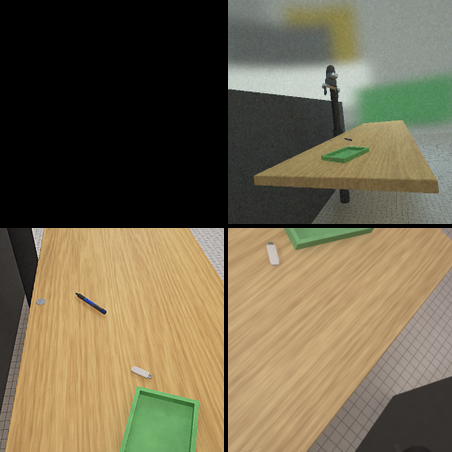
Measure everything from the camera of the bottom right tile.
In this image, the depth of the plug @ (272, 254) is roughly 46 centimetres.
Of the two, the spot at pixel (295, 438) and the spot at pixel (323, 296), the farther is the spot at pixel (323, 296).
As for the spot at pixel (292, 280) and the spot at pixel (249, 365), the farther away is the spot at pixel (292, 280).
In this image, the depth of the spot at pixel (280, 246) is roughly 48 centimetres.
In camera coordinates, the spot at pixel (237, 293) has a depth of 42 centimetres.
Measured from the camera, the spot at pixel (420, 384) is 130 centimetres away.
